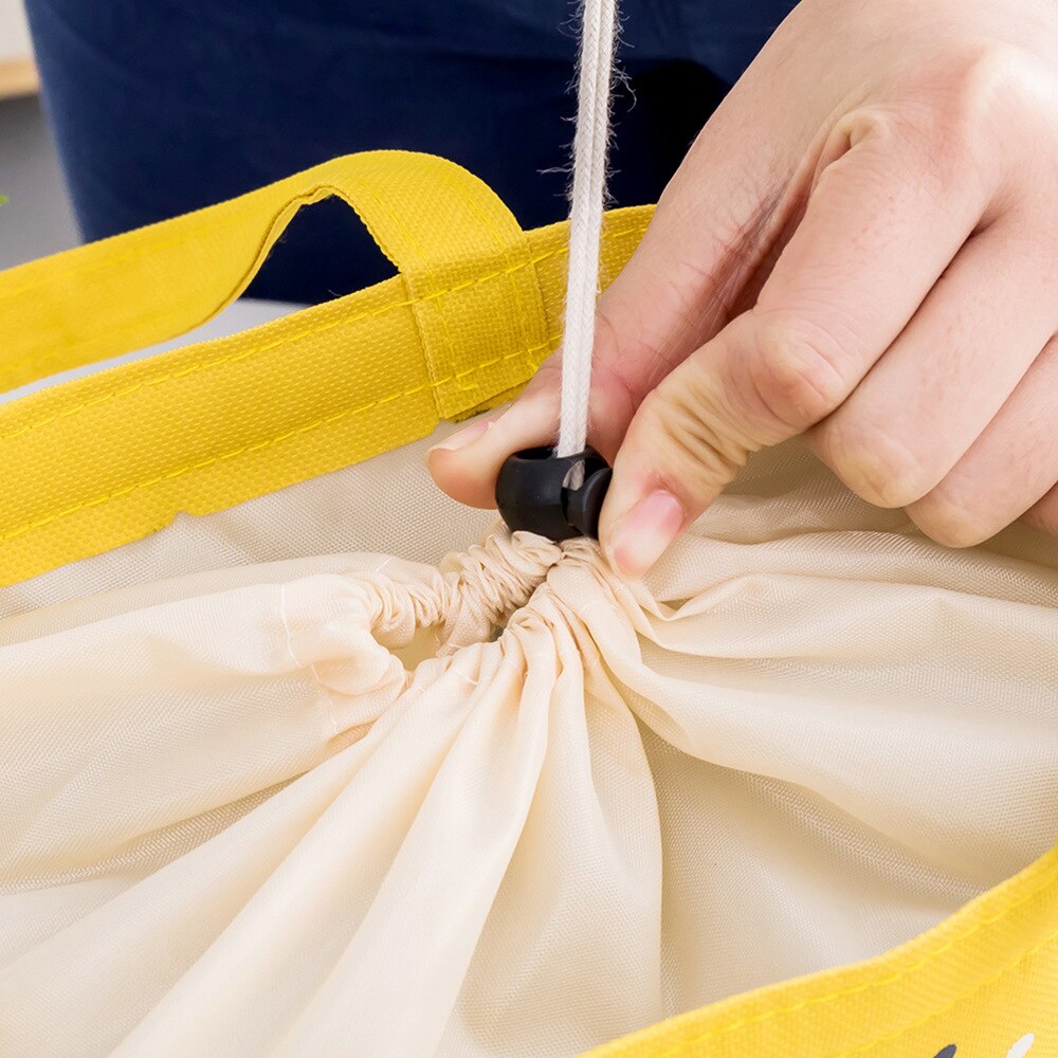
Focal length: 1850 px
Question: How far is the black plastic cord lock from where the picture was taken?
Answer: 30.4 centimetres

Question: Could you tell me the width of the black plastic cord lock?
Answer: 1.8 centimetres

